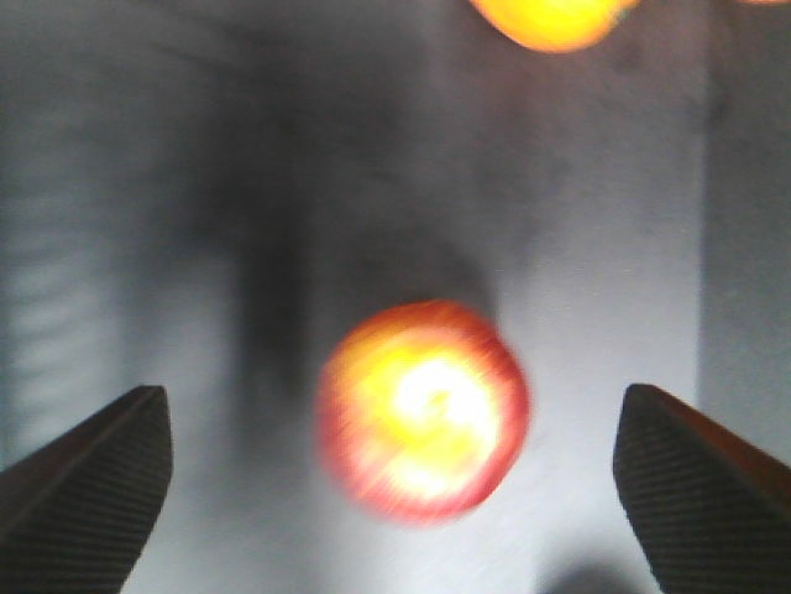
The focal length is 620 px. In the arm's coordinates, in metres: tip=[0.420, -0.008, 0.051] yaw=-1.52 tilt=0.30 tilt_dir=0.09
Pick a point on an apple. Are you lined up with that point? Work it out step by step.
Apple: pixel (424, 399)
Going straight down, the gripper lands at: (397, 371)
Gap right in the image ~ 0.008 m
Gap up in the image ~ -0.007 m
Image right, in the arm's axes = (cos(yaw), sin(yaw)) = (cos(-1.52), sin(-1.52)) = (0.051, -0.999)
Image up, in the arm's axes = (-sin(yaw), cos(yaw)) = (0.999, 0.051)
Move = gap right * image right + gap up * image up = 0.008 * (0.051, -0.999) + (-0.007) * (0.999, 0.051) = (-0.007, -0.008) m
New position = tip + move = (0.420, -0.008) + (-0.007, -0.008) = (0.413, -0.016) m
Length of the move = sqrt((-0.007)**2 + (-0.008)**2) = 0.011 m
Lined up (within 0.02 m)? 0.011 < 0.02, so yes
